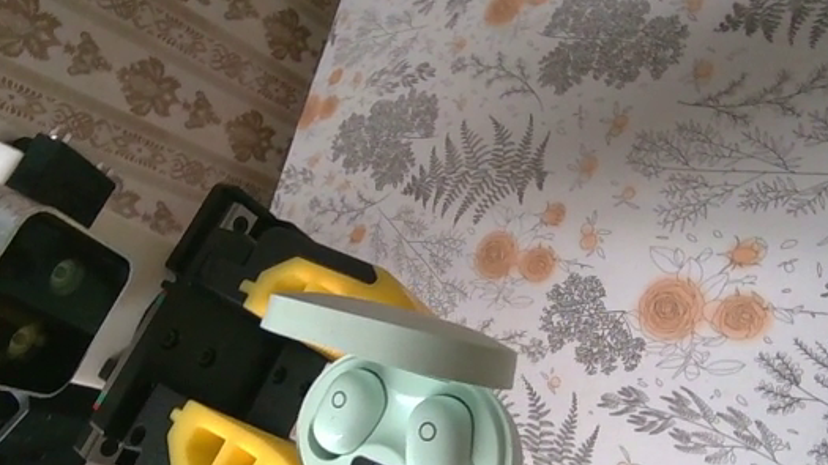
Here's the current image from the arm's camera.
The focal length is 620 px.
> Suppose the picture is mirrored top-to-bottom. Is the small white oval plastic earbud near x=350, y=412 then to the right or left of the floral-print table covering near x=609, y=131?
Left.
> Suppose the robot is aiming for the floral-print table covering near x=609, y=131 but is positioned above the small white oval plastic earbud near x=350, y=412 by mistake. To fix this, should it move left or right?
Right.
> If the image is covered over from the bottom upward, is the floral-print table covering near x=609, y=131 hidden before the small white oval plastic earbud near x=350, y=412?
No.
